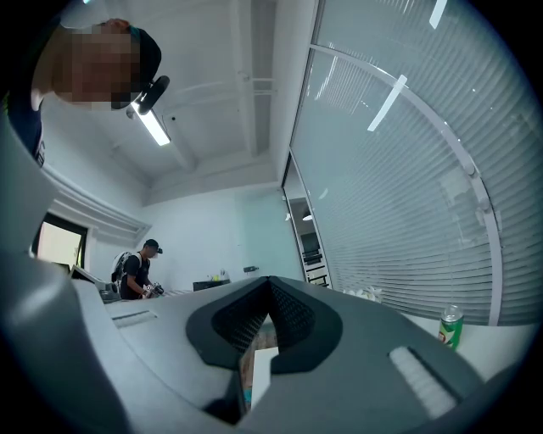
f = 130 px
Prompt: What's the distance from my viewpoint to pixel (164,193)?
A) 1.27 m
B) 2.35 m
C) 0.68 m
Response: B

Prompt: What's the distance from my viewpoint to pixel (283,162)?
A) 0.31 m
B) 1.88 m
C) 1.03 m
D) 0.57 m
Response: B

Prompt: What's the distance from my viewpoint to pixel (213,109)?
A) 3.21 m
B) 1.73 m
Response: B

